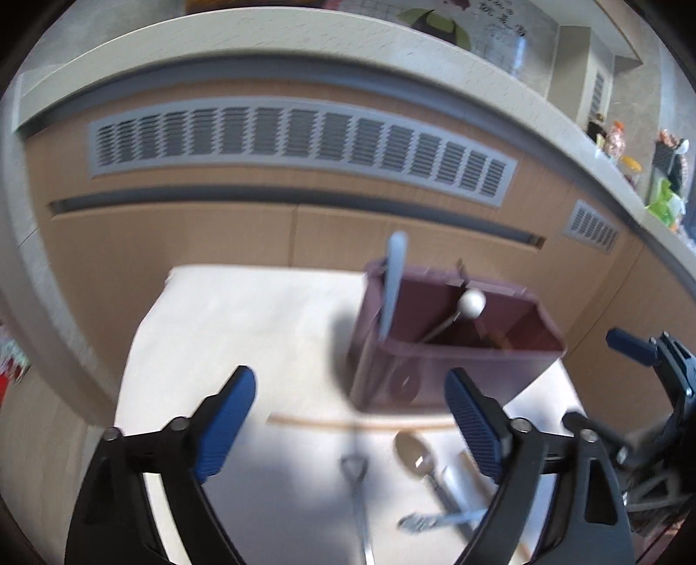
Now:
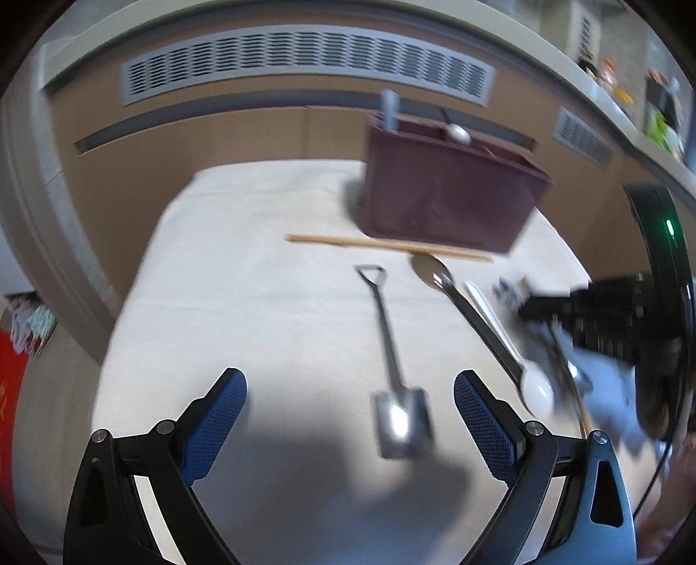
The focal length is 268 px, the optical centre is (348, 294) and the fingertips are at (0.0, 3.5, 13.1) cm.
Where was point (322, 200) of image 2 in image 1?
[307, 354]
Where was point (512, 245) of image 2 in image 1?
[513, 398]
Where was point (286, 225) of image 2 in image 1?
[265, 394]
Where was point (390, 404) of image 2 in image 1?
out of view
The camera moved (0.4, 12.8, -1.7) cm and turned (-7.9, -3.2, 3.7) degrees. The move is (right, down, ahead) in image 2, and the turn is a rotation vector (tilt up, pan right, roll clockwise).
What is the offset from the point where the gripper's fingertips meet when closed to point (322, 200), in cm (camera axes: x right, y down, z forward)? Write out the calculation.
Match in image 1: (307, 354)
Lens distortion: small
With the camera's turn undone = (307, 354) rotated by (7.9, 3.2, -3.7) degrees = (326, 318)
Shift in y = 318 - 200 = 118 px
Pixels from centre = 318 - 294 = 24 px
Depth = (focal length * move down - pixels from centre * move ahead) / shift = (268 * 12.8 - 24 * (-1.7)) / 118 = (3430.4 - (-40.8)) / 118 = 3471.2 / 118 = 29.4 cm
Right of the camera ~ -3.0 cm
Down from the camera ~ -10.8 cm
From the fingertips = (right, down, depth) - fingertips = (-3.0, -10.8, 29.4) - (0.0, 3.5, 13.1) = (-3.0, -14.3, 16.3) cm
Between the fingers? no
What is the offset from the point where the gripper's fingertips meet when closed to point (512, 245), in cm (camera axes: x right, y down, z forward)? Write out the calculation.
Match in image 1: (513, 398)
Lens distortion: too large to triangulate
Depth by eye ~ 25.3 cm
Right of the camera ~ 18.1 cm
Down from the camera ~ -5.4 cm
From the fingertips = (right, down, depth) - fingertips = (18.1, -5.4, 25.3) - (0.0, 3.5, 13.1) = (18.1, -8.9, 12.2) cm
Between the fingers? no
